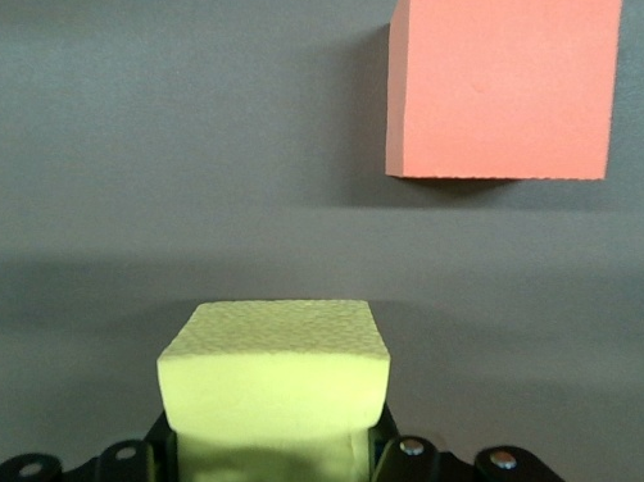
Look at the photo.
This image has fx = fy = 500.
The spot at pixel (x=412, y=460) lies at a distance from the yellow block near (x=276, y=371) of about 1.4 in.
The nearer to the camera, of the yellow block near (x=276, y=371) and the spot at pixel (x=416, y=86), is the yellow block near (x=276, y=371).
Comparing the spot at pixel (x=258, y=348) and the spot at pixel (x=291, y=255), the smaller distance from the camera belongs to the spot at pixel (x=258, y=348).
